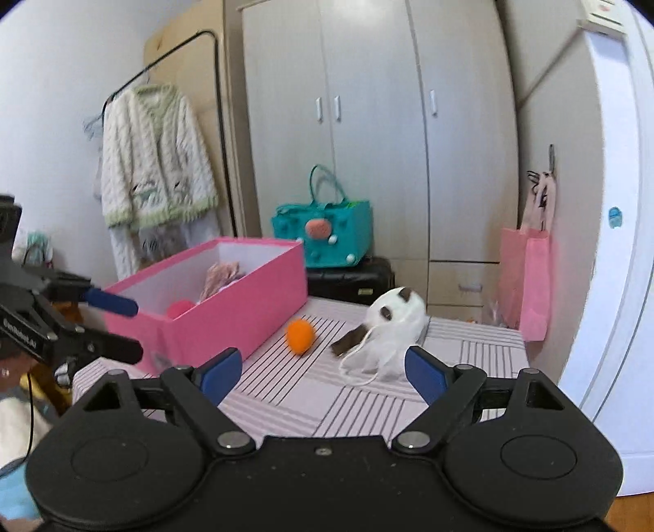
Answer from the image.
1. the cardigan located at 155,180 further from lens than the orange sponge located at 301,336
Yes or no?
Yes
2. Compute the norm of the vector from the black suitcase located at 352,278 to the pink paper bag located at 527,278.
About 0.565 metres
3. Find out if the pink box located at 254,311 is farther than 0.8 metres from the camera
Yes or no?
No
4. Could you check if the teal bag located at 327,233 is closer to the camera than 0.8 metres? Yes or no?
No
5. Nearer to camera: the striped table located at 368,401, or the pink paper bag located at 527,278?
The striped table
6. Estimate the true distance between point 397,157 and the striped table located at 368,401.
About 0.943 metres
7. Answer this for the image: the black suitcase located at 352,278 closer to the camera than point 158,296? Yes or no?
No
